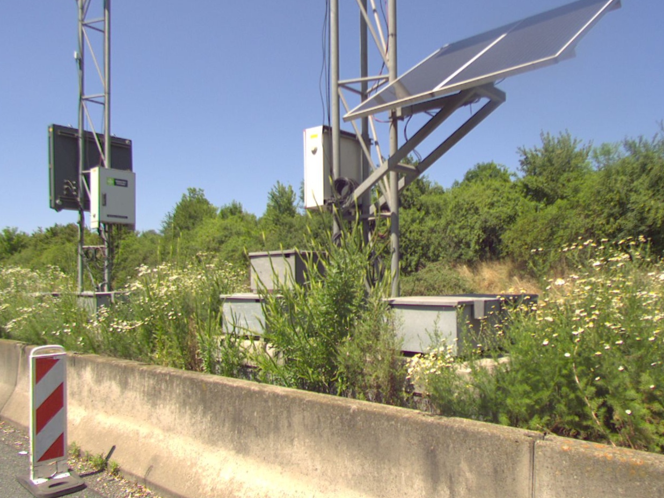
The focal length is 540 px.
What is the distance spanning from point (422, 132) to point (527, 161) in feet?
95.8

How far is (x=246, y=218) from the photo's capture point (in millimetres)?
55730

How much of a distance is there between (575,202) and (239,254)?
2415 centimetres

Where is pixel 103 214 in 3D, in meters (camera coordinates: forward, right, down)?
(6.94, -2.92, -0.42)

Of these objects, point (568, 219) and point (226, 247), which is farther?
point (226, 247)

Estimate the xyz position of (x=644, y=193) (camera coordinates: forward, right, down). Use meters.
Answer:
(24.26, 14.23, -2.42)

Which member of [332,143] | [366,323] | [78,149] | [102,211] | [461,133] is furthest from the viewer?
[78,149]

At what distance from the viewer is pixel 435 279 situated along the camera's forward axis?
93.3 feet

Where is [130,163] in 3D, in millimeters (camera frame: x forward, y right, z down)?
(8017, -2963, -1220)

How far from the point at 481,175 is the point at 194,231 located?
28.0 m

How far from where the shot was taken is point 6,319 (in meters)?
6.75

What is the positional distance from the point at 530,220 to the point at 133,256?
41.5 meters

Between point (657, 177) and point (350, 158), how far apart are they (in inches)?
964

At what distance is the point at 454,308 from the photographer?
2.97 m

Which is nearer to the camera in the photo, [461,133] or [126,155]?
[461,133]

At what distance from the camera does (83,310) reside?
5.80m

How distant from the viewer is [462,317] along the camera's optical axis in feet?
9.58

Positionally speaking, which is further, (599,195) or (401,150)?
(599,195)

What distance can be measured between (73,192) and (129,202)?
83 cm

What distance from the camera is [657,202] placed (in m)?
23.5

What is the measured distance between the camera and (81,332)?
5.89m

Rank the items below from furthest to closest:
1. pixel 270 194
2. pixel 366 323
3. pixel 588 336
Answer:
pixel 270 194
pixel 366 323
pixel 588 336

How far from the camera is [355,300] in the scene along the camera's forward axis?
11.3 feet
